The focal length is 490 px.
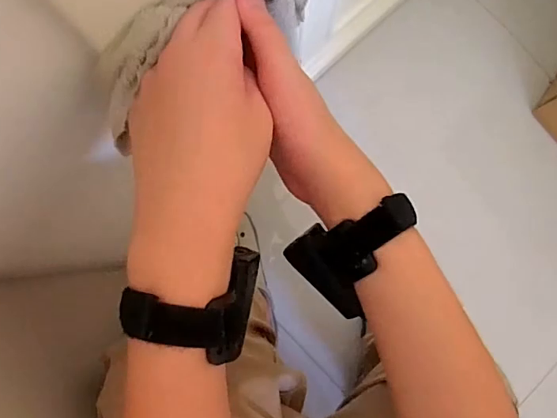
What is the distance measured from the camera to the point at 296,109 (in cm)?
28.3

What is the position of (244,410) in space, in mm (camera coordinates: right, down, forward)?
(-20, 137, 310)

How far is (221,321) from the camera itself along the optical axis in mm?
243

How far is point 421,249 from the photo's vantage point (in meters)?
0.288

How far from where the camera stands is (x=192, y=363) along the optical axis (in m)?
0.237

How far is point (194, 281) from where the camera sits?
0.235 meters

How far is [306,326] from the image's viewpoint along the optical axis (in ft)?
2.849

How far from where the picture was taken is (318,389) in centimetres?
90.7

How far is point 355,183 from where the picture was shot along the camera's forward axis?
0.938 ft

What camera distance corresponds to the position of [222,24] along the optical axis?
0.269 meters
